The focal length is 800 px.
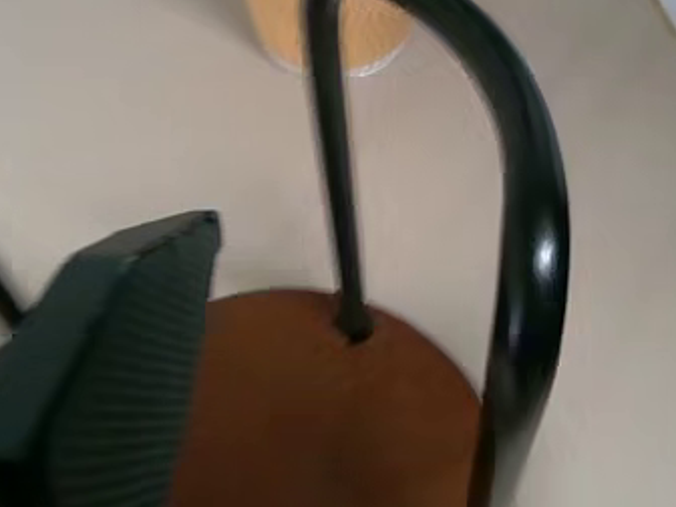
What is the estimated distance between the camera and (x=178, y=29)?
0.280m

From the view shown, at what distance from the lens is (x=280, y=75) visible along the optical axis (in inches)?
10.49

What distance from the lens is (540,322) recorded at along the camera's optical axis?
7.4 cm

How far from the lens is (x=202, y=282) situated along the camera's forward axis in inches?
3.96

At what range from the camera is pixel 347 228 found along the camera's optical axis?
155 millimetres

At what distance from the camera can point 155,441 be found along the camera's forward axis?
0.082 m

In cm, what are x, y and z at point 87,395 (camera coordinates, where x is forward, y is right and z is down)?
(6.9, -2.1, 1.2)

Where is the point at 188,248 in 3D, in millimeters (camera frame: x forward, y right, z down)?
(95, -17, -1)

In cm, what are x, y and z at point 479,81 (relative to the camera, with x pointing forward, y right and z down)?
(8.1, 1.5, -1.8)

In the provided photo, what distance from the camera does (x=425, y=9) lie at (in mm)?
88

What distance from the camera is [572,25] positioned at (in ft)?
0.893

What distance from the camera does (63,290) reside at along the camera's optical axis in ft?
0.248
